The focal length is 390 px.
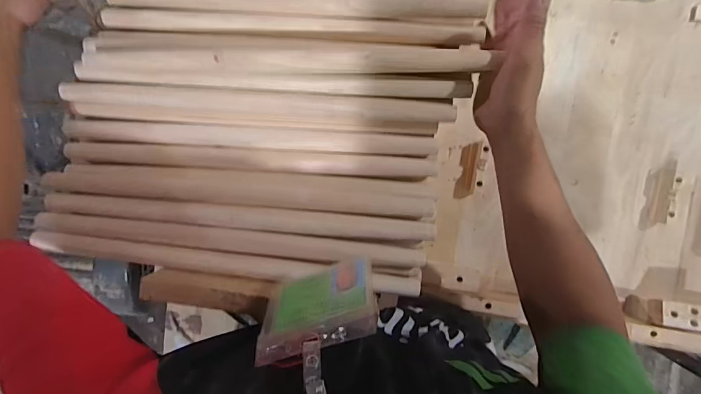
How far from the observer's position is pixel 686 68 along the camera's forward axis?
1.995ft

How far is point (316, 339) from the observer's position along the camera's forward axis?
0.288 meters

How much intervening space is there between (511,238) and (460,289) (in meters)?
0.165

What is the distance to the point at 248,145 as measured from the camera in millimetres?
416

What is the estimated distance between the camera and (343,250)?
0.417m

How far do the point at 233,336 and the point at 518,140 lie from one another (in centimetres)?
32.7

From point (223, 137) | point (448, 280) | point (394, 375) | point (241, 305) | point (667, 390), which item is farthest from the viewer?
point (667, 390)

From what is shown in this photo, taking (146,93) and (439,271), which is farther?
(439,271)

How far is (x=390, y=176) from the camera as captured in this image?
0.432 metres

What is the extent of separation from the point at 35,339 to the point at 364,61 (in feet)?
1.144

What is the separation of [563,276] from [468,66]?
0.238 metres

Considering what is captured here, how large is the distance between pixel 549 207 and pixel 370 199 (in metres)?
0.185

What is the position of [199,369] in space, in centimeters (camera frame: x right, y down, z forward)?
(-10.9, 12.3, 27.9)

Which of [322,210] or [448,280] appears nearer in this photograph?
[322,210]

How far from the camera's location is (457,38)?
16.44 inches

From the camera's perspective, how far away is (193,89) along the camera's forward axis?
0.390 meters

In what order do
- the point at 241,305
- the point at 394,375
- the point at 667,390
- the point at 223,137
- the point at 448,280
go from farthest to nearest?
the point at 667,390 > the point at 448,280 > the point at 223,137 > the point at 241,305 > the point at 394,375

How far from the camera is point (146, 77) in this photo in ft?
1.269

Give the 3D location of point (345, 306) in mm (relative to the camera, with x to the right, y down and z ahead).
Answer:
(-4, 84, 302)

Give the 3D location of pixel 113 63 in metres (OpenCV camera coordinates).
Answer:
(-0.242, -0.136, 0.385)

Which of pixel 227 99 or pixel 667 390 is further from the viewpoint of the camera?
pixel 667 390

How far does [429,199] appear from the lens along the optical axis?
0.429m

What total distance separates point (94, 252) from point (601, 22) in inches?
30.53
